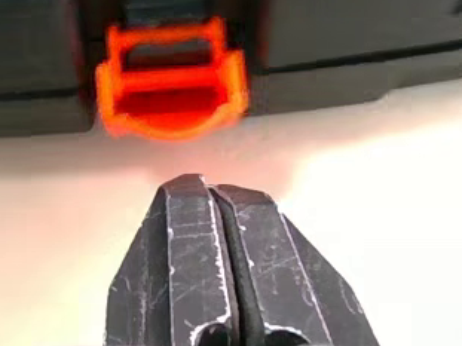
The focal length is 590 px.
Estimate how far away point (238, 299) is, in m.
0.067
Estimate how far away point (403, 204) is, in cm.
14.3
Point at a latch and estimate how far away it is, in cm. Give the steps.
Location: (167, 83)
Edges: (165, 28), (176, 138)
Size in the image = √((176 - 165)² + (138 - 28)²) = 111 px
Physical size ≈ 2.1 cm
Depth = focal length × physical size / size in the image = 590 × 2.1 / 111 = 11.2 cm
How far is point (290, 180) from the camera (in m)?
0.144
